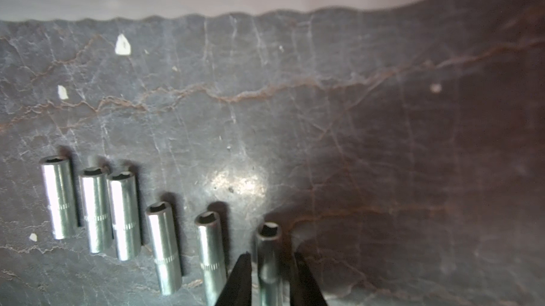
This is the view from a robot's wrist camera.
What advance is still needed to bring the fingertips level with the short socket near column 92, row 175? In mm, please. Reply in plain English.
The gripper's remaining advance to be level with the short socket near column 92, row 175 is 24 millimetres.

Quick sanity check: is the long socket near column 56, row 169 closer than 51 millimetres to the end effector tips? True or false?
False.

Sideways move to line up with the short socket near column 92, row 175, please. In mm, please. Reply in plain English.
The left/right displacement of the short socket near column 92, row 175 relative to the tool tip is 91 millimetres left.

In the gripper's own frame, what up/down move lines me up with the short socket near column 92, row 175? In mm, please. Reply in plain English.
The up/down move of the end effector in its own frame that lines it up with the short socket near column 92, row 175 is 32 millimetres up.

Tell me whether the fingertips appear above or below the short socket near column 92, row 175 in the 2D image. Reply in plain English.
In the 2D image, the fingertips are below the short socket near column 92, row 175.

